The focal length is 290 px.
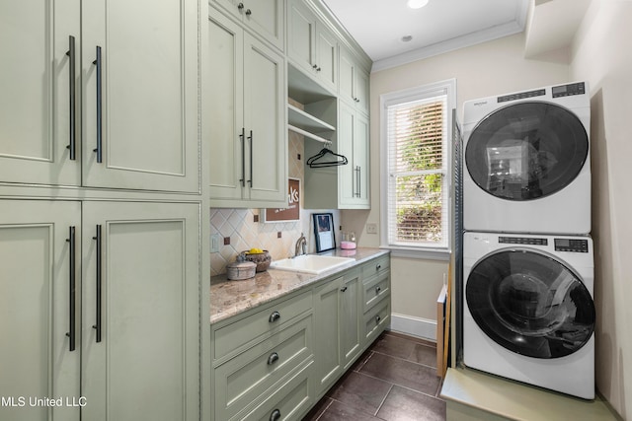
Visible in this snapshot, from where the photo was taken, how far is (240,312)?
1.30 metres

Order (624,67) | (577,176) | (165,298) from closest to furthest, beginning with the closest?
(165,298) < (624,67) < (577,176)

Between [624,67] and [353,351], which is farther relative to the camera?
[353,351]

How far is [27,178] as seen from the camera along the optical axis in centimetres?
72

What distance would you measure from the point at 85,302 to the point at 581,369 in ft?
7.31

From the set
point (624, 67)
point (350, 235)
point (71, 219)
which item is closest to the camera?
point (71, 219)

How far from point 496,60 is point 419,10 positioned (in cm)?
91

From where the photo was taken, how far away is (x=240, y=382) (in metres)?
1.34

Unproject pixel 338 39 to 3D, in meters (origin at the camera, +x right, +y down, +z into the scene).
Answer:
(0.20, -1.52, 2.58)

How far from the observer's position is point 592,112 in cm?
173

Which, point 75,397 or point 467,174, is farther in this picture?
point 467,174

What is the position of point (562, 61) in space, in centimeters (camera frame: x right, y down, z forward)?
(202, -122, 237)

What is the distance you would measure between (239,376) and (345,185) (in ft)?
6.07

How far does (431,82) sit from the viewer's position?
114 inches

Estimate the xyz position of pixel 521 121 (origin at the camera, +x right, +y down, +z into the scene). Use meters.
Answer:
(1.23, -0.53, 1.73)

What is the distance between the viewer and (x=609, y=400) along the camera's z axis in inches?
58.6

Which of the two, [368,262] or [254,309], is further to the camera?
[368,262]

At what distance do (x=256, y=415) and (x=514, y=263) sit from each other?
1.63 m

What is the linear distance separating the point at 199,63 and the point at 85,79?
0.43 meters

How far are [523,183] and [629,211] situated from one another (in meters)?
0.48

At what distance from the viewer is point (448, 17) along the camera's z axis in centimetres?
243

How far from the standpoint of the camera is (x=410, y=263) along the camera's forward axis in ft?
9.97

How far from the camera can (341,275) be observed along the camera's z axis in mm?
2133
